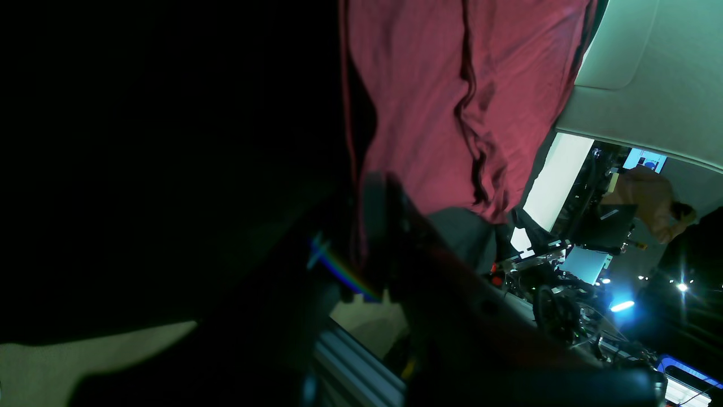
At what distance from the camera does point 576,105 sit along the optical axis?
0.726 metres

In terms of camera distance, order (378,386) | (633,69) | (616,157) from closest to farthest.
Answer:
(378,386)
(633,69)
(616,157)

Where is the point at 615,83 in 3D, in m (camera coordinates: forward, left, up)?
(0.676, -0.554, 0.275)

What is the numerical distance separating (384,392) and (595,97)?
0.778m

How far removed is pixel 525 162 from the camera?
2.036ft

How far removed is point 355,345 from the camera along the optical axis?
14.53 inches

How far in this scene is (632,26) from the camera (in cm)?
65.0

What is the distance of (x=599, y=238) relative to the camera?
1.781 meters

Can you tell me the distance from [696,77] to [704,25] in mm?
99

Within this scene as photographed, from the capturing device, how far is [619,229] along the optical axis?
5.703 feet

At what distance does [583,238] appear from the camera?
1821 millimetres

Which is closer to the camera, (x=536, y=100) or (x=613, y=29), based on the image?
(x=536, y=100)

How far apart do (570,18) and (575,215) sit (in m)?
1.659

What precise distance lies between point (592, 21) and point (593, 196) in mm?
1488

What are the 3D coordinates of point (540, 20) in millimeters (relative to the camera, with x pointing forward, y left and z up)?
(409, -233, 251)

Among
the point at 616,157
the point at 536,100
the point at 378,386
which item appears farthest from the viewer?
the point at 616,157

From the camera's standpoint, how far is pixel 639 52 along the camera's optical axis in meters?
0.646

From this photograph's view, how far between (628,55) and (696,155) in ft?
0.818

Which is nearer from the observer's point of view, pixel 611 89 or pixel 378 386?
pixel 378 386

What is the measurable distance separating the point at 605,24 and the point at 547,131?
27.6 centimetres

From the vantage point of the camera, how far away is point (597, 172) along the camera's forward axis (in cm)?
171.6

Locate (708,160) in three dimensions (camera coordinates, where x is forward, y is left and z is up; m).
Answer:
(0.585, -0.665, 0.091)
